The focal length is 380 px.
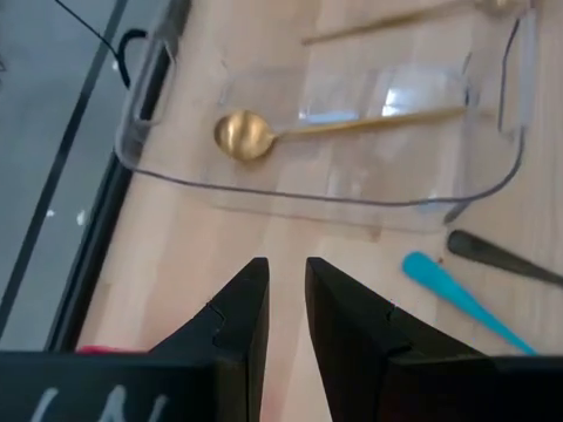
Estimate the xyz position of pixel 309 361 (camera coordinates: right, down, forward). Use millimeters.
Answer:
(20, 115, 290)

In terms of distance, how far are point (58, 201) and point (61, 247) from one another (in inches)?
8.34

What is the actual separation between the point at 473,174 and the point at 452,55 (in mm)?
109

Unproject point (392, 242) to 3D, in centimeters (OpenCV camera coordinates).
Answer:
(8.5, 2.4, 30.0)

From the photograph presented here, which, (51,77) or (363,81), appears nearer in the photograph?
(363,81)

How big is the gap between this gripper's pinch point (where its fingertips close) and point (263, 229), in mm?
223

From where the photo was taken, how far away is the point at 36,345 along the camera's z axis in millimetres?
1336

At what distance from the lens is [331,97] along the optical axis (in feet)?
1.156

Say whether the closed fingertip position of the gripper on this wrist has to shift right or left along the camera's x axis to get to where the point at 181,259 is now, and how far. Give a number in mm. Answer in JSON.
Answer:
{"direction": "left", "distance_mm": 94}

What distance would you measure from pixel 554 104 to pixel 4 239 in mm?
1878

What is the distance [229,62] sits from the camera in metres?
0.397

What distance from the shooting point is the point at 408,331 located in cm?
6.6

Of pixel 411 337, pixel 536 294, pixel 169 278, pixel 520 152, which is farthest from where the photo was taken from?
pixel 169 278

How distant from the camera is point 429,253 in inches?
11.46

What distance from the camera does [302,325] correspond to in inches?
11.77

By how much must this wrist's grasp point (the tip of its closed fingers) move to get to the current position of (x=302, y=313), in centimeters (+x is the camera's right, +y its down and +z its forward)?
(1.4, 6.1, 19.2)

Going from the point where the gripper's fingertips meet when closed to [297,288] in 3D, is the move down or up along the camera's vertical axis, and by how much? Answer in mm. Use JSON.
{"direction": "down", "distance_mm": 43}

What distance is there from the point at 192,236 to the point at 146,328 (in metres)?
0.093

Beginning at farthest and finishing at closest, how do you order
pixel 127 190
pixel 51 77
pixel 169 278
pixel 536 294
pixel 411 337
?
pixel 51 77, pixel 127 190, pixel 169 278, pixel 536 294, pixel 411 337

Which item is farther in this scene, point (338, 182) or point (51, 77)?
point (51, 77)

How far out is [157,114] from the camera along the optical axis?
0.402 metres

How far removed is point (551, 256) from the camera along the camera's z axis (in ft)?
0.887

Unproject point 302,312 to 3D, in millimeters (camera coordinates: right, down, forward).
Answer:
(16, 80, 302)

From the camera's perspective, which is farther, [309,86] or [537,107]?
[309,86]

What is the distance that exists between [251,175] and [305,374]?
175 millimetres

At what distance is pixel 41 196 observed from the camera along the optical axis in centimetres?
154.9
